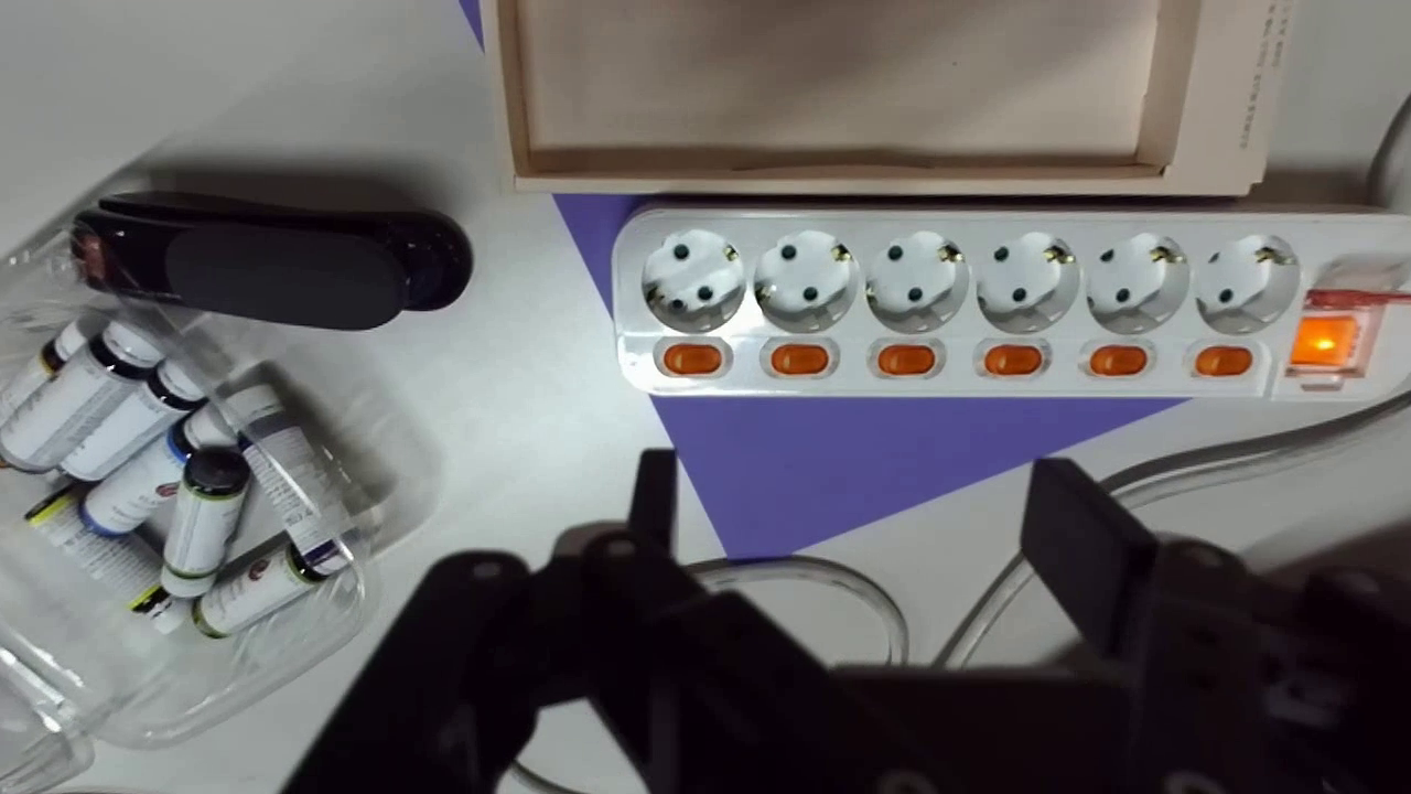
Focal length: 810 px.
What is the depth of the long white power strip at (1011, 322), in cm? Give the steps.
True size: about 7.3 cm
Opposite edges: (1011, 395), (1012, 209)
Size in pixels = sqrt((1012 - 1011)^2 + (395 - 209)^2) = 186 px
Distance from the camera = focal length * true size / size in pixels = 810 * 7.3 / 186 = 31.8 cm
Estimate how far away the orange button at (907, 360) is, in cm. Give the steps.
True size: about 2.3 cm
Opposite edges: (878, 360), (936, 360)
Size in pixels = 936 - 878 = 58 px
Distance from the camera = focal length * true size / size in pixels = 810 * 2.3 / 58 = 32.1 cm
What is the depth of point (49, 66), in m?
0.308
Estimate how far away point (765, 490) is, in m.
0.378
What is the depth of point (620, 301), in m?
0.305
